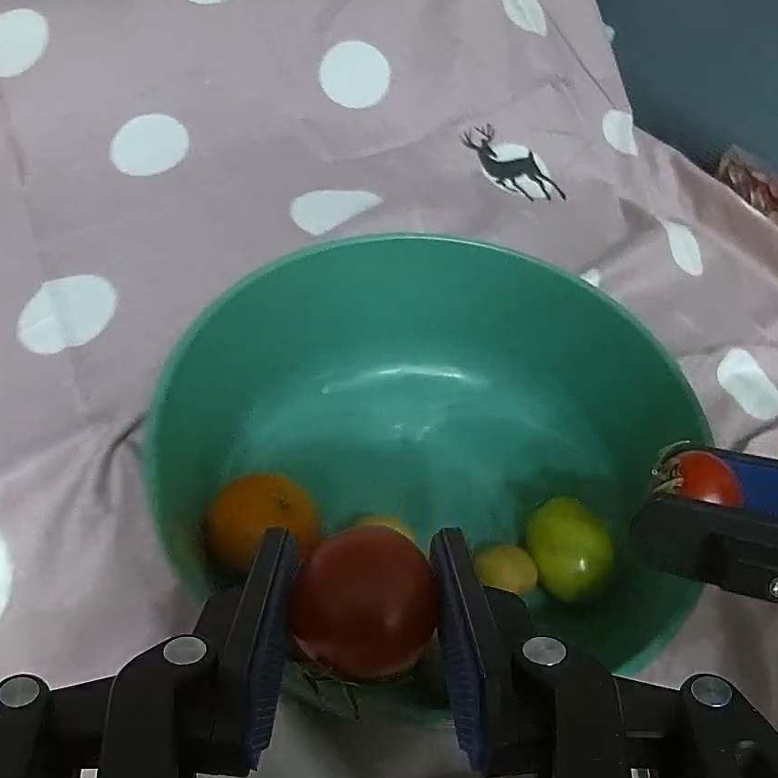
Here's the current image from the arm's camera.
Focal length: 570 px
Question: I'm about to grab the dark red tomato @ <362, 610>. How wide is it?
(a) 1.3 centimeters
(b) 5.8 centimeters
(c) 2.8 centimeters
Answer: c

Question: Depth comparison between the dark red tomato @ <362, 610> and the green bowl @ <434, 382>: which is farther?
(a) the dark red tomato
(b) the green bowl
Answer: b

